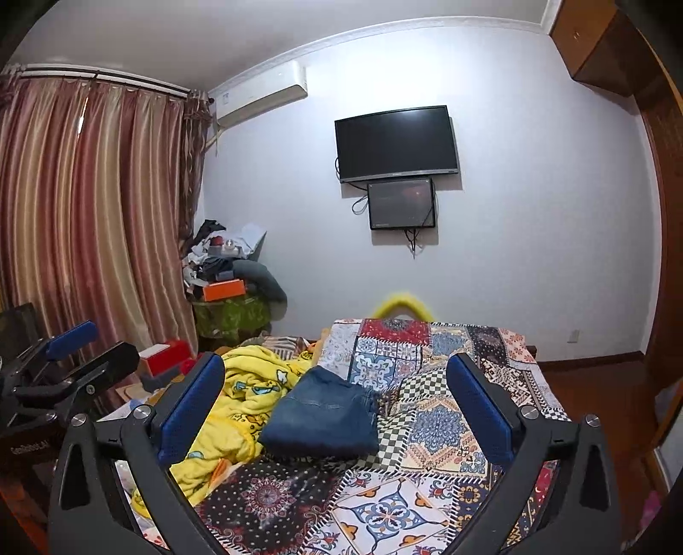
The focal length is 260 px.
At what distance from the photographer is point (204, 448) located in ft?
1.429

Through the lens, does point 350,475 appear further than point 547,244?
No

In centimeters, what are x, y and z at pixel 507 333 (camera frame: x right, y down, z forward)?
(65.6, 18.9, 82.4)

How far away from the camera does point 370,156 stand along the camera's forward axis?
1.415 m

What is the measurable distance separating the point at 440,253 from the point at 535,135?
3.318 ft

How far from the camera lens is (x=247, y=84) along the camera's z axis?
153.6cm

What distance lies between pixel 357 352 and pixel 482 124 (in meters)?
1.458

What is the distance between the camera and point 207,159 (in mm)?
1974

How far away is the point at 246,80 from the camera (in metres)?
1.551

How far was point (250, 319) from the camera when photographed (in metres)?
1.709

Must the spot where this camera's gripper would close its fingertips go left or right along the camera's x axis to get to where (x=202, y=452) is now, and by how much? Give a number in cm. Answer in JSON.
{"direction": "left", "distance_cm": 27.9}

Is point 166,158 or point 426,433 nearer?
point 426,433

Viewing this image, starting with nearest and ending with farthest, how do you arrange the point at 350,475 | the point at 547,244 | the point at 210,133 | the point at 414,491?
the point at 414,491 < the point at 350,475 < the point at 547,244 < the point at 210,133

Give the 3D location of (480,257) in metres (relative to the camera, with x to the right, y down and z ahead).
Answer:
(0.857, -0.153, 1.359)

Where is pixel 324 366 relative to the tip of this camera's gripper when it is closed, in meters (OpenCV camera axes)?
(-0.027, 0.211, 0.627)

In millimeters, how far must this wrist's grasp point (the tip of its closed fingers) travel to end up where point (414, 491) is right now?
377

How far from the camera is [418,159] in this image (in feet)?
4.312

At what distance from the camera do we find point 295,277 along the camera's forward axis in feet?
6.068

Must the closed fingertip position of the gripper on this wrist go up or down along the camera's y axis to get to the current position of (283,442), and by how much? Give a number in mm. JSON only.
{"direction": "down", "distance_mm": 256}

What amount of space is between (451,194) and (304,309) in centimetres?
124.5

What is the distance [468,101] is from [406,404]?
164.4cm

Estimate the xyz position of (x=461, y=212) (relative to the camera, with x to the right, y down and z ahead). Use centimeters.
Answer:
(73.9, -40.7, 135.0)

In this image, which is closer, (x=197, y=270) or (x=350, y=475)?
(x=350, y=475)

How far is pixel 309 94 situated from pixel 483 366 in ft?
6.258

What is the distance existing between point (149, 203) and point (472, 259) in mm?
2150

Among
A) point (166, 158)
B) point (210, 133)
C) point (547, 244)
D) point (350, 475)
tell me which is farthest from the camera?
point (210, 133)

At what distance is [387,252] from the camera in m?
1.571
